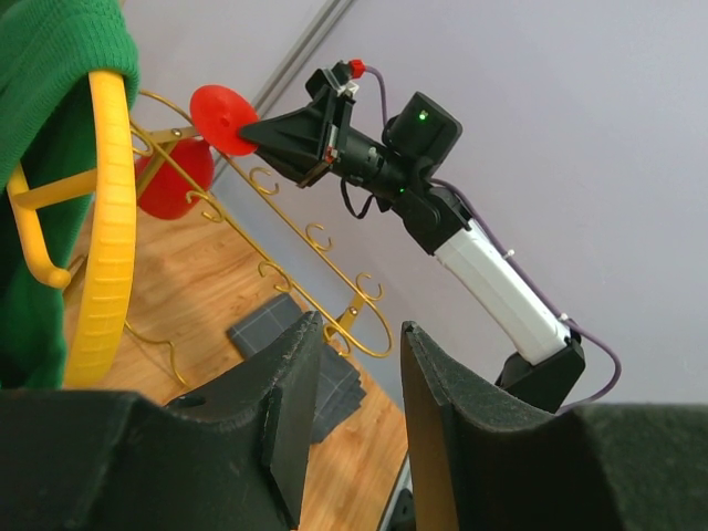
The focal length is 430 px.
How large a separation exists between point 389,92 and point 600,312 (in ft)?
1.82

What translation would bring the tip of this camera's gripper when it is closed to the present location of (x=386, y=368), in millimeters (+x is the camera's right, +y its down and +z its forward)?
(58, 205, 821)

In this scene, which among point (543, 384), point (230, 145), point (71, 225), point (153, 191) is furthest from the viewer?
point (543, 384)

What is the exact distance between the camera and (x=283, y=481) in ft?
0.27

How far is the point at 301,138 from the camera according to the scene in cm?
44.8

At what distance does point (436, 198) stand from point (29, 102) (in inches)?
15.91

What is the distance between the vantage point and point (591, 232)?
744 millimetres

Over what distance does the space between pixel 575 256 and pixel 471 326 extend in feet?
0.78

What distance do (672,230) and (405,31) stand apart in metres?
0.56

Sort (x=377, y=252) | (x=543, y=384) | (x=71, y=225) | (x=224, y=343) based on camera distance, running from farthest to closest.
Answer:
(x=377, y=252) → (x=224, y=343) → (x=543, y=384) → (x=71, y=225)

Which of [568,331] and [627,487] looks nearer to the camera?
[627,487]

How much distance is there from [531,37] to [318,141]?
1.529 ft

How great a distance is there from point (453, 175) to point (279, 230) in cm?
40.0

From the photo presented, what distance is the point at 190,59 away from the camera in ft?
2.12

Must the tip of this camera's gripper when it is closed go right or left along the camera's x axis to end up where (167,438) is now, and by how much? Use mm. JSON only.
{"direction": "left", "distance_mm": 18}

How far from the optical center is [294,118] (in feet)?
1.48

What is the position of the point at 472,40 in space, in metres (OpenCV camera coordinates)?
(0.189, -0.386, 0.722)

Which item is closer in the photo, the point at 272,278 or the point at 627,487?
the point at 627,487

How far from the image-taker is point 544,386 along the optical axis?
1.618 ft

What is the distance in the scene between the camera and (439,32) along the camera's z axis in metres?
0.74

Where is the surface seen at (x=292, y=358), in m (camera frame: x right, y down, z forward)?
(-0.016, 0.021, 0.100)

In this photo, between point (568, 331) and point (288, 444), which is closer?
point (288, 444)

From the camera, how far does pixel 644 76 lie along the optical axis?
654 millimetres

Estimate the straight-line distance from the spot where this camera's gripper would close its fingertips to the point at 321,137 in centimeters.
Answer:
34.3

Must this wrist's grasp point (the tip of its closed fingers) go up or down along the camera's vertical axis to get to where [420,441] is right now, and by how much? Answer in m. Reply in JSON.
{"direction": "down", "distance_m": 0.018}

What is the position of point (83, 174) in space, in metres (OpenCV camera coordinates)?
(-0.089, -0.030, 0.137)

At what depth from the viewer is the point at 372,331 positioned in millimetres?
959
